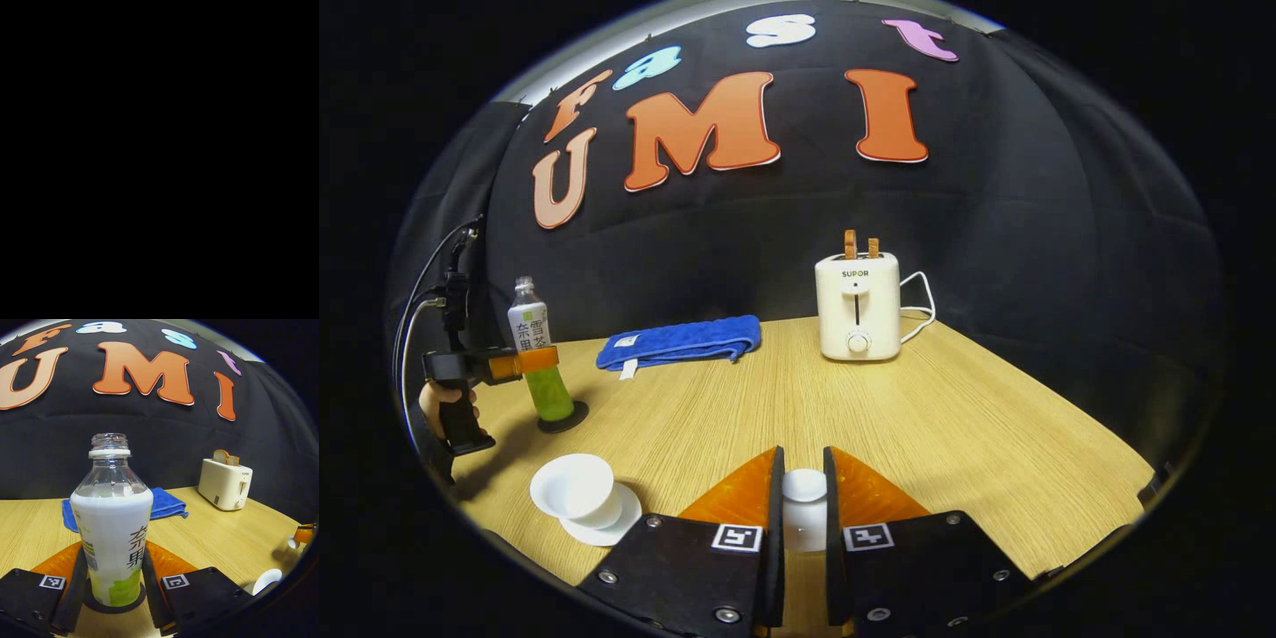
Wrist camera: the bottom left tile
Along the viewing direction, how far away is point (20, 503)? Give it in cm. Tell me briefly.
The estimated depth of point (20, 503) from the camera is 28.9 centimeters.
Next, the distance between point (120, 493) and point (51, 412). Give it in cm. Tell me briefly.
In the real scene, point (120, 493) and point (51, 412) are separated by 43.2 centimeters, point to point.
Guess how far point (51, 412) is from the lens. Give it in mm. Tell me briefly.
In camera coordinates, point (51, 412) has a depth of 292 millimeters.
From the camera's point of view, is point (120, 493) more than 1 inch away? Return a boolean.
true
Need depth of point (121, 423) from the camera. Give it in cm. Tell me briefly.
The depth of point (121, 423) is 41.0 centimeters.
